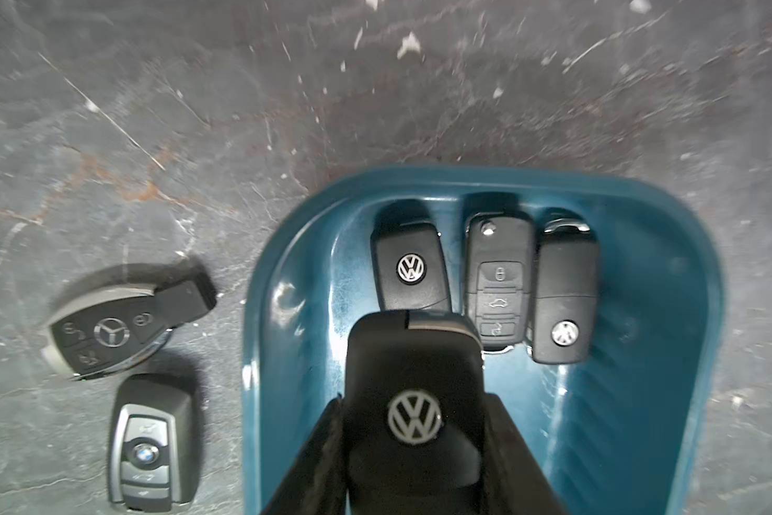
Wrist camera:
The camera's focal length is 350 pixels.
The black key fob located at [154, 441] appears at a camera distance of 16.4 centimeters.
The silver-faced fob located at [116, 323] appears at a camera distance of 15.4 centimeters.
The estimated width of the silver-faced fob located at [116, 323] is 3.4 centimeters.
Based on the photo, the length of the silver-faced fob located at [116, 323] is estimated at 7.6 centimeters.
